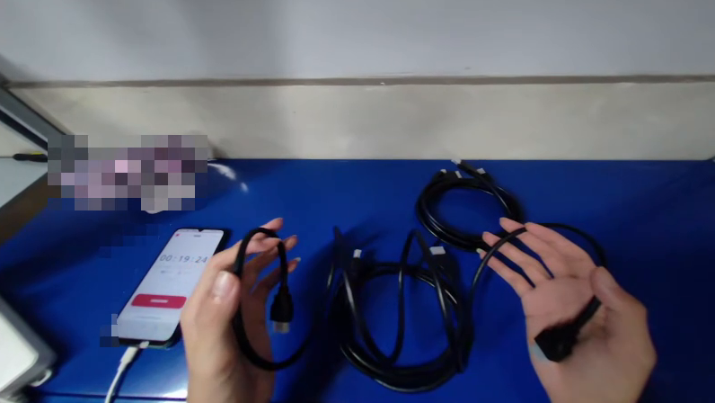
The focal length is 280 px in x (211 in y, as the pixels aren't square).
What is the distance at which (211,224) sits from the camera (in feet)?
1.359

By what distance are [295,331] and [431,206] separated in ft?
0.821

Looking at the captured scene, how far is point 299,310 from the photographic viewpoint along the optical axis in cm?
30.4

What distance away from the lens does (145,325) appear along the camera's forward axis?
324mm

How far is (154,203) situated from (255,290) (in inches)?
10.28

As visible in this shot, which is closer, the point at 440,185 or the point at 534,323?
the point at 534,323

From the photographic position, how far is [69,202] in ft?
1.180

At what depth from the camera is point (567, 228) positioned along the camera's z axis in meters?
0.269

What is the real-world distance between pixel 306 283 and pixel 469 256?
0.655 feet

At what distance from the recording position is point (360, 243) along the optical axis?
0.390 metres

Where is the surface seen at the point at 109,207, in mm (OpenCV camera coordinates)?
(-339, 9, 384)

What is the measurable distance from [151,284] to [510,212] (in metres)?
0.468

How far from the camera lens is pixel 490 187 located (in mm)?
405

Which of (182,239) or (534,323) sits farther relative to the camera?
(182,239)

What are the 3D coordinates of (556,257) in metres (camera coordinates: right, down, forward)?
(0.184, 0.065, 0.284)

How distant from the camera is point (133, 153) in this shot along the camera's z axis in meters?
0.378

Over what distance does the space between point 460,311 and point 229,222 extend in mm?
327

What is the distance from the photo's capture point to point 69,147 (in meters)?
0.474

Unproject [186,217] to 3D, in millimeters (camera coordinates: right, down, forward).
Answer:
(-254, 29, 424)

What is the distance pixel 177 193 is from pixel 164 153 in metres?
0.080
